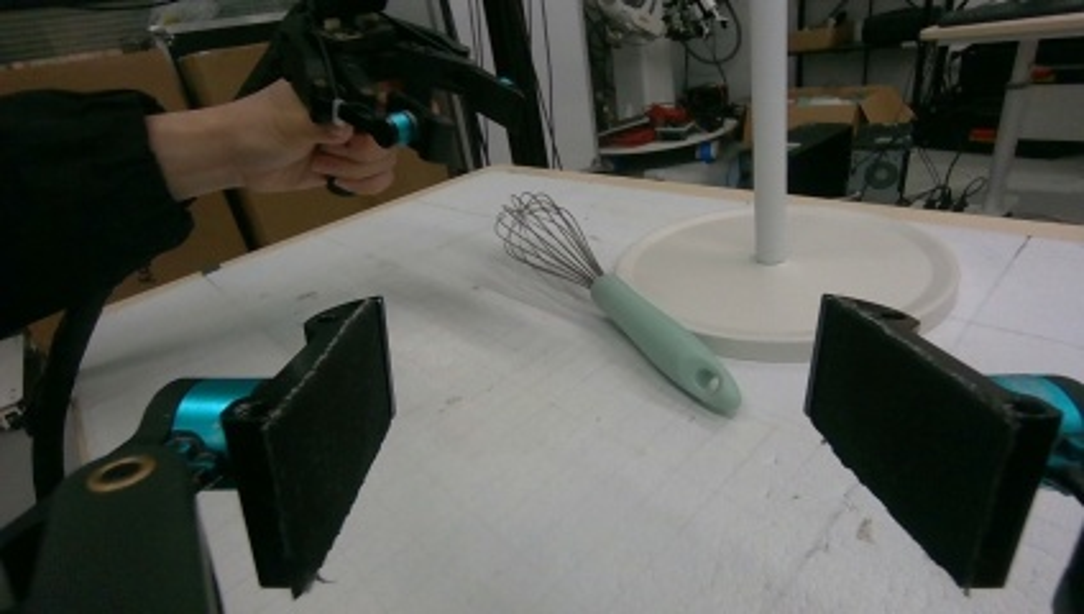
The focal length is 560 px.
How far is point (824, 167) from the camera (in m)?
1.75
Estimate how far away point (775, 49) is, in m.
0.31
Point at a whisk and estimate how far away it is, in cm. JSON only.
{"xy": [540, 234], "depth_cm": 51.6}
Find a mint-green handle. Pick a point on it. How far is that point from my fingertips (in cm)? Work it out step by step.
Where the fingertips would meet: pixel (585, 338), depth ~ 11.2 cm
Mint-green handle: pixel (676, 351), depth ~ 27.8 cm
Ahead = object depth - fingertip depth = 27.8 - 11.2 = 16.6 cm
Right of the fingertips ~ 5.8 cm
Down from the fingertips ~ 1.6 cm
Straight-line distance = sqrt(ahead**2 + right**2 + down**2) = sqrt(16.6**2 + 5.8**2 + 1.6**2) = 17.7 cm
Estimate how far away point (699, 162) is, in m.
3.00
